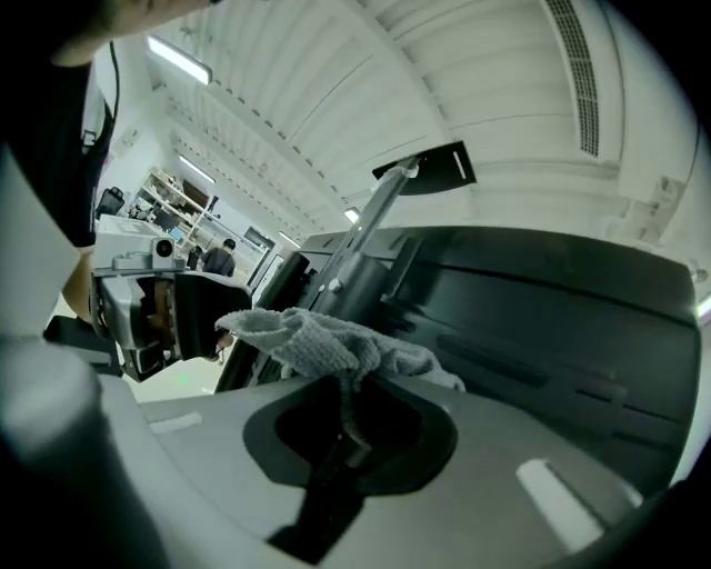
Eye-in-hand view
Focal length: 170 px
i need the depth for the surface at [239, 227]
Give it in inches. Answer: 164.9
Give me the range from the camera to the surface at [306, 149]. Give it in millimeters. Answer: 1741
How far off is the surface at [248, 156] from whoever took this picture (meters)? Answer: 2.278
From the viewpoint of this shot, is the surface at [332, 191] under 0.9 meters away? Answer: no
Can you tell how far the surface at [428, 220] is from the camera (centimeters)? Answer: 186.7
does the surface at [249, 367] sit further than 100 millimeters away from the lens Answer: yes
